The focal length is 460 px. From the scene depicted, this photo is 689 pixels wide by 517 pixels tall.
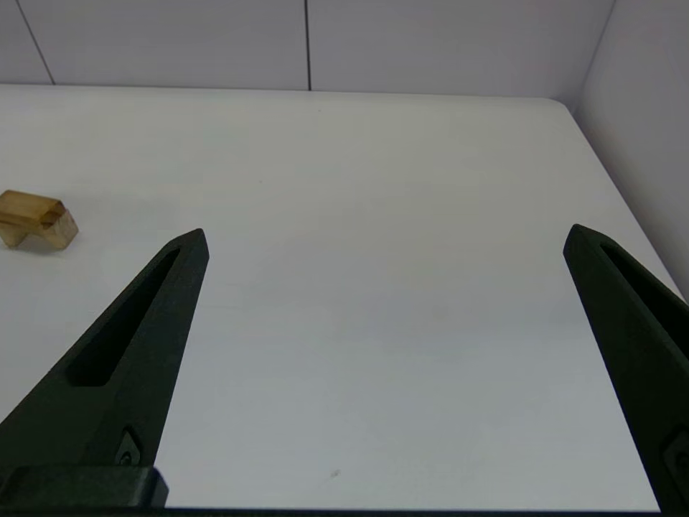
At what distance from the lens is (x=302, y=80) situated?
2.219 feet

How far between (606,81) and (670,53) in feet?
0.403

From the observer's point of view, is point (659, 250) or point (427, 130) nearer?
point (659, 250)

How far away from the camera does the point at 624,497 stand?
0.274 m

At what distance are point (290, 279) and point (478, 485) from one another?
217mm

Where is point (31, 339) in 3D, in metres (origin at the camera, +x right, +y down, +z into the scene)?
(-0.244, 0.063, 0.356)

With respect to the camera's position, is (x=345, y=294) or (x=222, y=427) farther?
(x=345, y=294)

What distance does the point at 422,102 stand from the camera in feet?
2.194

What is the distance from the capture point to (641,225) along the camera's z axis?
512 mm

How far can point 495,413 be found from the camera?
0.313 metres

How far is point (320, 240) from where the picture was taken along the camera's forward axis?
1.454 ft

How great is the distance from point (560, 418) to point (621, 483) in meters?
0.048

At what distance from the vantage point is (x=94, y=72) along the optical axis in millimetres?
684

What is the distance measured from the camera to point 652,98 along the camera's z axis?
50.6 cm

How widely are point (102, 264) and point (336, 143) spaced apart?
0.303 m

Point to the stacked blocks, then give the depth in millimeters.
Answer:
(29, 218), 412 millimeters

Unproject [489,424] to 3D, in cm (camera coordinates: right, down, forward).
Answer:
(9.7, 11.1, 30.8)
